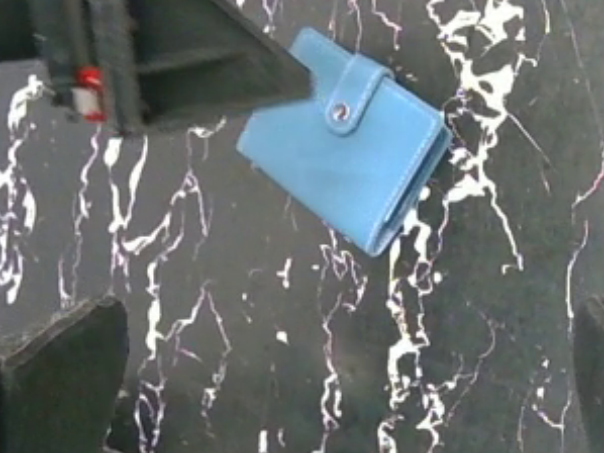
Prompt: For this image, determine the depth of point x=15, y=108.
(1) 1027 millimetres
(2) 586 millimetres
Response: (2) 586 millimetres

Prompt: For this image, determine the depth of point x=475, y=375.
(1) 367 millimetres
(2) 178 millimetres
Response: (1) 367 millimetres

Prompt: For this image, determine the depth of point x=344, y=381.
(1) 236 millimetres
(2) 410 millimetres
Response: (2) 410 millimetres

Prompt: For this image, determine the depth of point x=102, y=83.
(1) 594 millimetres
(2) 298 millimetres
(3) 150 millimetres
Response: (2) 298 millimetres

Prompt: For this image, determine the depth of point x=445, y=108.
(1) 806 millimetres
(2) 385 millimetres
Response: (2) 385 millimetres

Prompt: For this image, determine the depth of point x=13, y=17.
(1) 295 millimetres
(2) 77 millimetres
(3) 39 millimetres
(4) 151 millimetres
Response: (1) 295 millimetres

